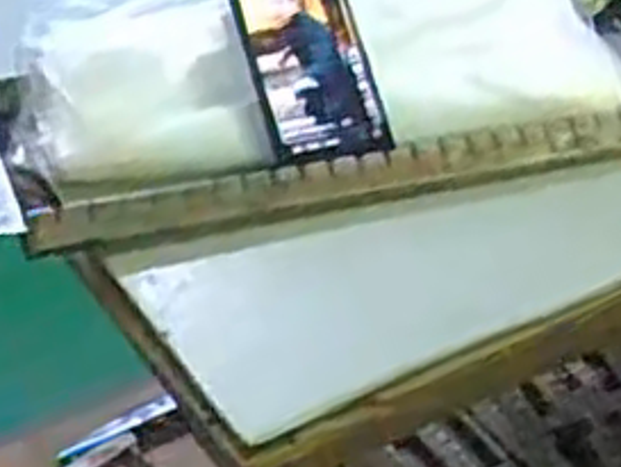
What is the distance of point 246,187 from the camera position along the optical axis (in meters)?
0.801

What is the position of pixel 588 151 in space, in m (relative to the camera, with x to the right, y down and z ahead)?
(0.184, -0.055, 0.877)

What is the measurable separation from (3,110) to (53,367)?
2.526ft

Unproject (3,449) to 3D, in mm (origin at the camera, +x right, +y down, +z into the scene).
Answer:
(-374, 262, 1589)

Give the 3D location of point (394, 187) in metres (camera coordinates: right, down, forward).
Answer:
(0.054, -0.029, 0.839)

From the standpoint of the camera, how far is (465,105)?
0.932 meters

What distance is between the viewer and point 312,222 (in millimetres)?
826

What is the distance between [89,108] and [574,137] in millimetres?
325

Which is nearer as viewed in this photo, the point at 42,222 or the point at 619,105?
the point at 42,222

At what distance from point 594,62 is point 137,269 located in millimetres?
361

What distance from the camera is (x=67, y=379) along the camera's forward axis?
1.592 meters

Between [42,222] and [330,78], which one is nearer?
[42,222]

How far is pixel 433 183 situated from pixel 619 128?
14.9 cm

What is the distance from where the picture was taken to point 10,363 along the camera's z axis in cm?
158.6

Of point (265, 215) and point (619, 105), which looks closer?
point (265, 215)

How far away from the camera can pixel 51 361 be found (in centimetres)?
158.9

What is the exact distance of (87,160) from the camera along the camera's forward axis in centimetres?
81.6

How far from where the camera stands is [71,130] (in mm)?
817

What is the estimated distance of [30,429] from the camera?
1586 mm

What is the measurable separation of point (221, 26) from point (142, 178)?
0.403ft

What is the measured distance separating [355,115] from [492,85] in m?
0.130
